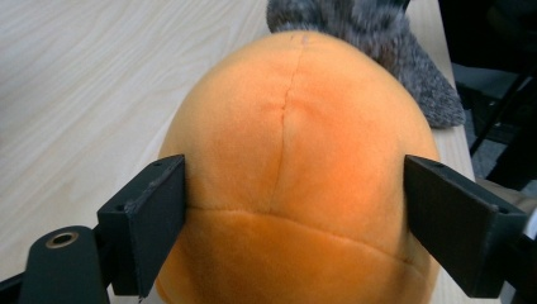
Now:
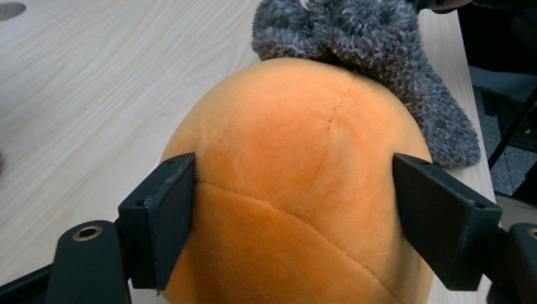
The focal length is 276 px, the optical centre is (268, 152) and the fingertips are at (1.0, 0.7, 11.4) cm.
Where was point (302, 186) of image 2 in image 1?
[306, 131]
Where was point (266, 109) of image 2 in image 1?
[277, 63]
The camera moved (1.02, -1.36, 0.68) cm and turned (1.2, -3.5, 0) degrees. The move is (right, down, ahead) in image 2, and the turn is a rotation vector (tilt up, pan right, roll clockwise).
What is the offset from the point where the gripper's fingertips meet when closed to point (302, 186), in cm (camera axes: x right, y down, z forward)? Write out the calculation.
Match in image 1: (306, 131)
Lens distortion: small
Without the rotation = (306, 131) rotated by (-1.2, 3.5, 0) degrees = (323, 137)
Parallax in y = 137 - 186 = -49 px
Pixels from centre = 137 - 152 = -15 px
Depth = (focal length * move down - pixels from centre * move ahead) / parallax = (276 * (-1.36) - (-15) * 0.68) / (-49) = (-375.36 - (-10.2)) / (-49) = -365.16 / (-49) = 7.5 cm
Right of the camera = (x - centre x) * depth / focal length = (302 - 268) * 7.5 / 276 = 0.9 cm
Down from the camera = (y - centre y) * depth / focal length = (186 - 152) * 7.5 / 276 = 0.9 cm
Offset = (right, down, depth) - fingertips = (0.9, 0.9, 7.5) - (1.0, 0.7, 11.4) = (-0.1, 0.2, -3.9) cm
Between the fingers? maybe
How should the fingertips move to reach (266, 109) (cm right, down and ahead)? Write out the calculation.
Match in image 1: (277, 63)
Lens distortion: small
Without the rotation = (277, 63) rotated by (-1.2, 3.5, 0) degrees = (294, 69)
Parallax in y = 69 - 109 = -40 px
Pixels from centre = 69 - 152 = -83 px
Depth = (focal length * move down - pixels from centre * move ahead) / parallax = (276 * (-1.36) - (-83) * 0.68) / (-40) = (-375.36 - (-56.44)) / (-40) = -318.92 / (-40) = 8.0 cm
Right of the camera = (x - centre x) * depth / focal length = (266 - 268) * 8.0 / 276 = -0.1 cm
Down from the camera = (y - centre y) * depth / focal length = (109 - 152) * 8.0 / 276 = -1.2 cm
Offset = (right, down, depth) - fingertips = (-0.1, -1.2, 8.0) - (1.0, 0.7, 11.4) = (-1.1, -1.9, -3.4) cm
Between the fingers? no
